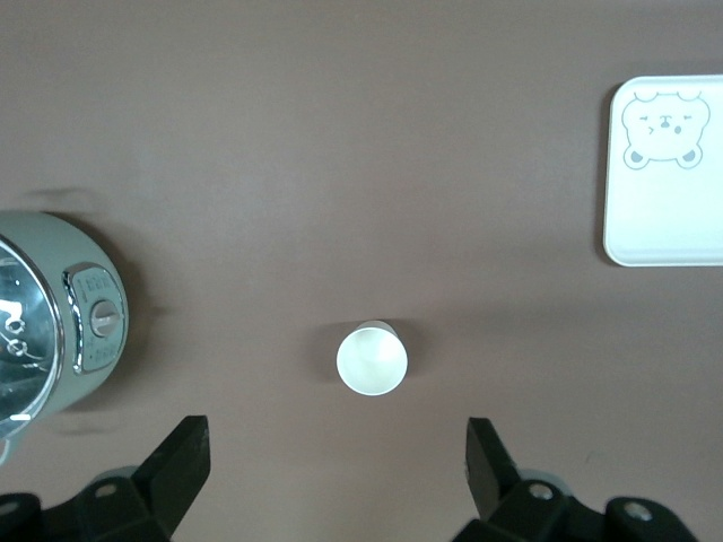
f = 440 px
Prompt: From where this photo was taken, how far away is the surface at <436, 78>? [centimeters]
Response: Approximately 52.0cm.

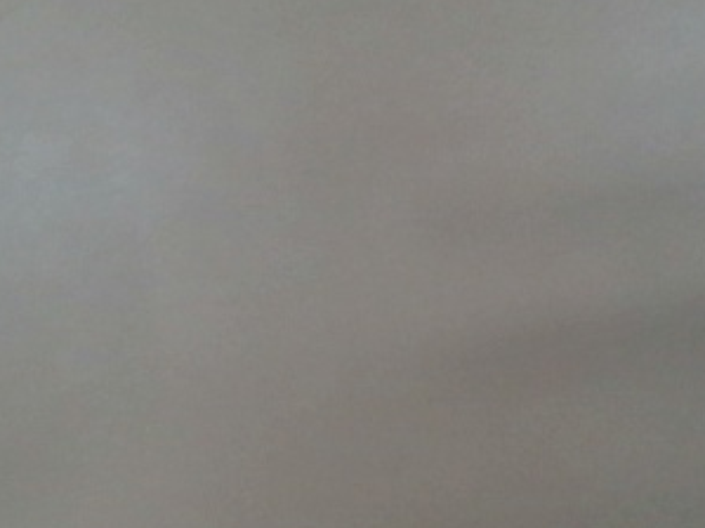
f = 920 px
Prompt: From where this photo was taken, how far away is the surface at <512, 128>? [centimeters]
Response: Approximately 53.9cm.

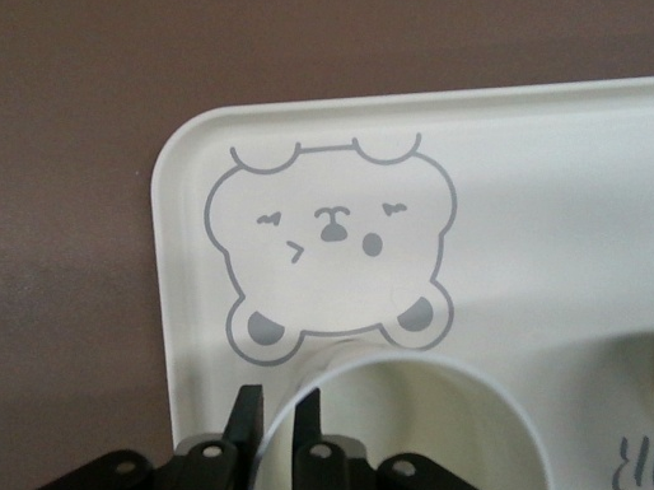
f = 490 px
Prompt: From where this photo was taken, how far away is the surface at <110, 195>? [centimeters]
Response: Approximately 20.1cm.

